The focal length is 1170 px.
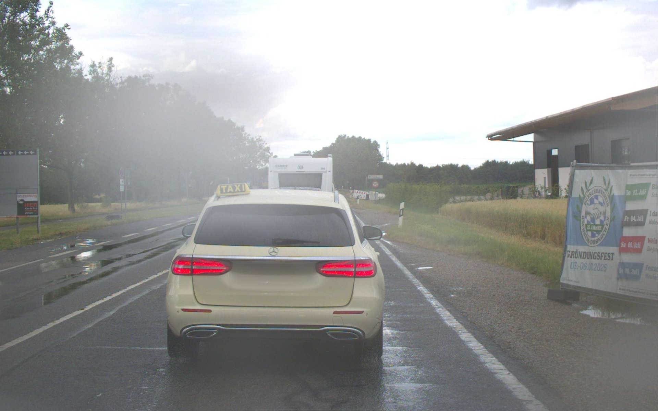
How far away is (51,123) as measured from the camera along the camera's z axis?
5682 centimetres

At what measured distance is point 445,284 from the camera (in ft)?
62.5

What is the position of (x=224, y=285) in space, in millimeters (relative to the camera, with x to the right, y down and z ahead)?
(-778, 637, 8974)

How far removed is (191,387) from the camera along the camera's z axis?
8.88 metres

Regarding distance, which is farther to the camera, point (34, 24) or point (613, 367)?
point (34, 24)

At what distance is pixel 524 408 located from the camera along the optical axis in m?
8.05

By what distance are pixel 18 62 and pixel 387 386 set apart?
5419 cm

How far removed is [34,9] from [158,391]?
165 ft

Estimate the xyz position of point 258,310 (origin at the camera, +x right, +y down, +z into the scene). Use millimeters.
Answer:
(-522, 825, 8961)

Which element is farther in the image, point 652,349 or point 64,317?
point 64,317

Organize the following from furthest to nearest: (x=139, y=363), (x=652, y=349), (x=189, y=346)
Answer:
(x=652, y=349) > (x=139, y=363) > (x=189, y=346)

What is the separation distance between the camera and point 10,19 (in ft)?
178

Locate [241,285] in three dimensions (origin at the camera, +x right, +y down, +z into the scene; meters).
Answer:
(-0.65, 0.64, 8.98)

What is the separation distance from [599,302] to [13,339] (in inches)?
347

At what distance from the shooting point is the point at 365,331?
893cm

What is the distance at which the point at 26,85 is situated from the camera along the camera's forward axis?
190 feet

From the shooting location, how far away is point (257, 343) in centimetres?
893

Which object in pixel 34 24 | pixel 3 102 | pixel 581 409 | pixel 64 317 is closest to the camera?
pixel 581 409

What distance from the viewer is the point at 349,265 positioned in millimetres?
8926

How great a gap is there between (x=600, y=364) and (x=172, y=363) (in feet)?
12.8

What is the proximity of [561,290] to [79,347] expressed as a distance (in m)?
9.92

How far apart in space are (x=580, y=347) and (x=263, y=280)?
4.03 metres

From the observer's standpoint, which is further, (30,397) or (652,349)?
(652,349)
